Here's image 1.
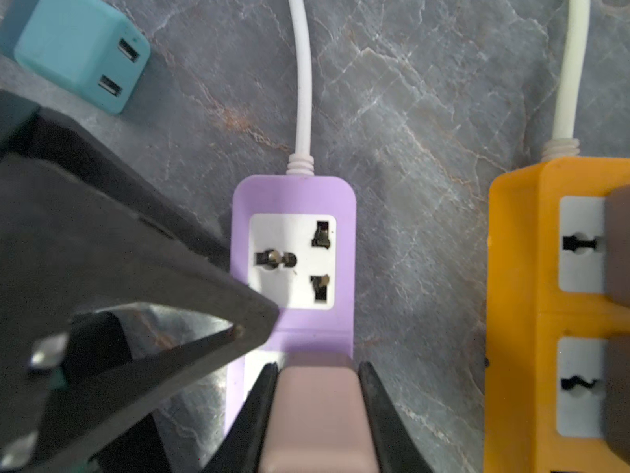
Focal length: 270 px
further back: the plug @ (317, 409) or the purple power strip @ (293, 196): the purple power strip
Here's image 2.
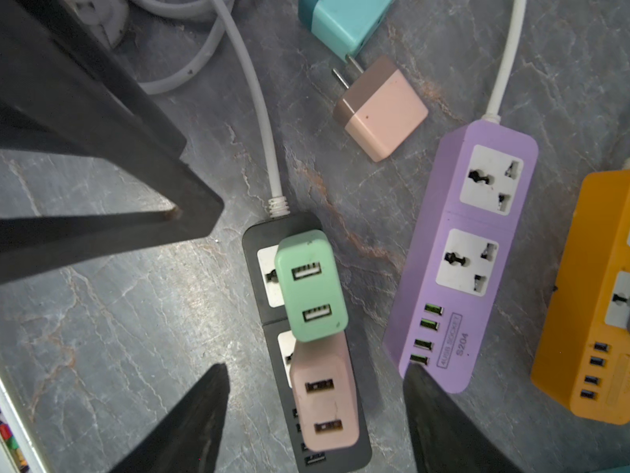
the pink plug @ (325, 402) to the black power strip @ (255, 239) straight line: 3.4in
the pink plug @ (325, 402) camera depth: 4.7in
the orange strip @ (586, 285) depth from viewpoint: 7.2in
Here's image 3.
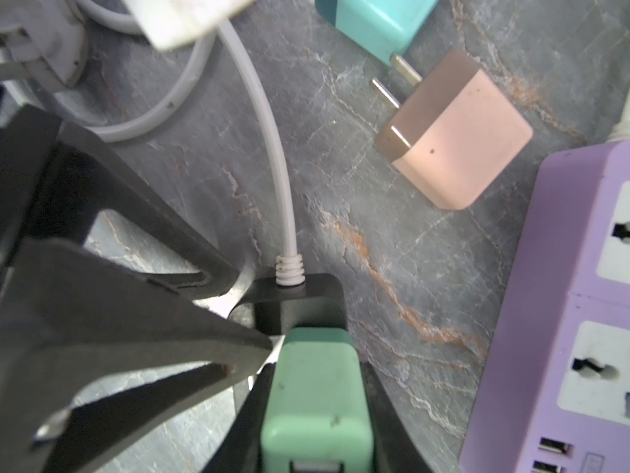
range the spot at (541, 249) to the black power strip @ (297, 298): 4.2in
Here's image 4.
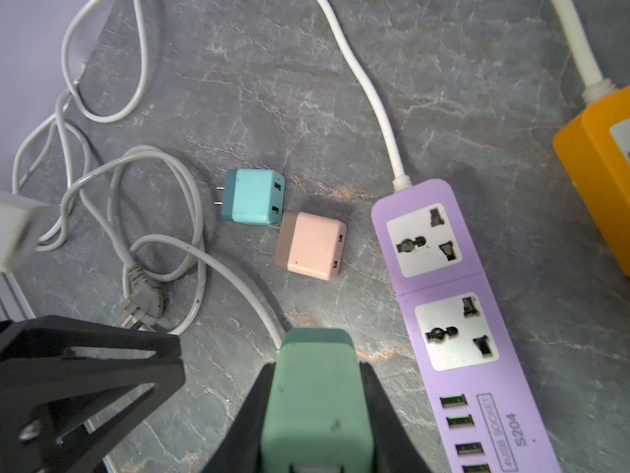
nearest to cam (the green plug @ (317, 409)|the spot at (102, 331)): the green plug @ (317, 409)
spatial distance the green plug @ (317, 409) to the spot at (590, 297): 7.0in
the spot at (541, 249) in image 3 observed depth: 4.5in
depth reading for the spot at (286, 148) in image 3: 5.1in
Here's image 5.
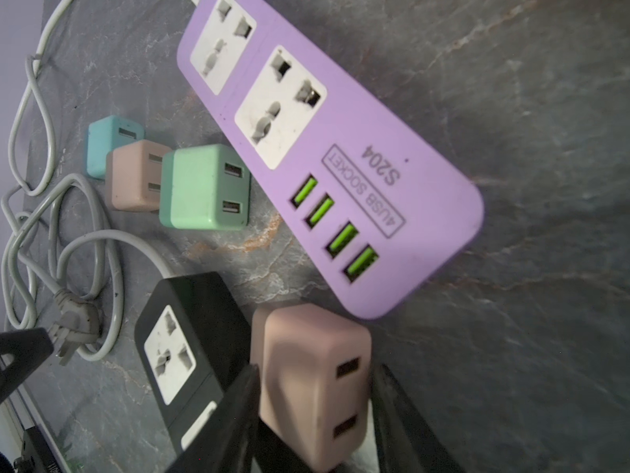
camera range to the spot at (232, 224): 5.5in
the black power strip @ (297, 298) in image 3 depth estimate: 4.1in
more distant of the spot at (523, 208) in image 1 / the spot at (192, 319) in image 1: the spot at (192, 319) in image 1
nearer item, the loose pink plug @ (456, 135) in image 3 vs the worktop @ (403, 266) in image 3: the loose pink plug
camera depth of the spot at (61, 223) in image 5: 12.5in
